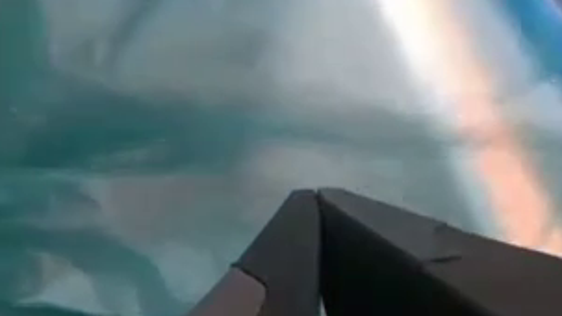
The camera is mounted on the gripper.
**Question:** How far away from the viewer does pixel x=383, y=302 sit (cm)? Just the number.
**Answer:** 6.7

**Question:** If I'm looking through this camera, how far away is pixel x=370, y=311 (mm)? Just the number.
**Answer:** 66

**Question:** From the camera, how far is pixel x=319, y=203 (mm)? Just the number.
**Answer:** 99

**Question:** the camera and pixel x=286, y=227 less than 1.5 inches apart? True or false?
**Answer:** false

